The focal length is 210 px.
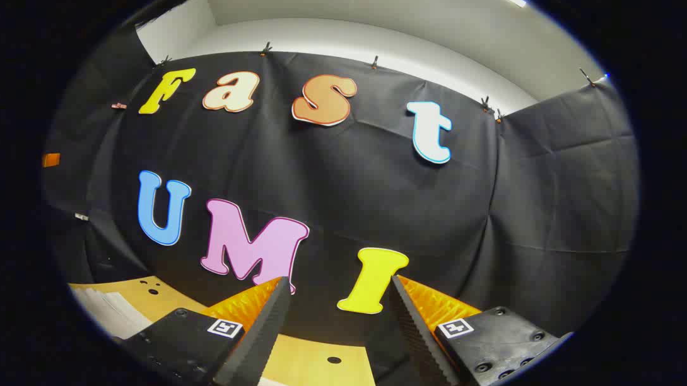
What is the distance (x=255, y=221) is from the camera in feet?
1.82

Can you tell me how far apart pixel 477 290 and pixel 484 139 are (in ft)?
2.10

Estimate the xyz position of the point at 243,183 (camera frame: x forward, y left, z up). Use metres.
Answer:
(0.560, 0.302, 0.033)

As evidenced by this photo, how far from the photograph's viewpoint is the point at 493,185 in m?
0.60

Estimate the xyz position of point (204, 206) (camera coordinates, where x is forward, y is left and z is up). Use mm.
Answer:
(543, 452, -52)

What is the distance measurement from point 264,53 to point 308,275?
3.267ft

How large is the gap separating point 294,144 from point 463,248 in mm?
679

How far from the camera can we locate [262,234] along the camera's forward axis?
55.1cm

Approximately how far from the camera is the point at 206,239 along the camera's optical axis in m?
0.54

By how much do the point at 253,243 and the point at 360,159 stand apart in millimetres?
430

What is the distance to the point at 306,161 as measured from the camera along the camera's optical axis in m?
0.58

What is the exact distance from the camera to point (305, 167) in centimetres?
57.8

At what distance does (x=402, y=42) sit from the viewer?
30.99 inches

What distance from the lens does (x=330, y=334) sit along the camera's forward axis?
563mm

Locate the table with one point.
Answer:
(329, 371)
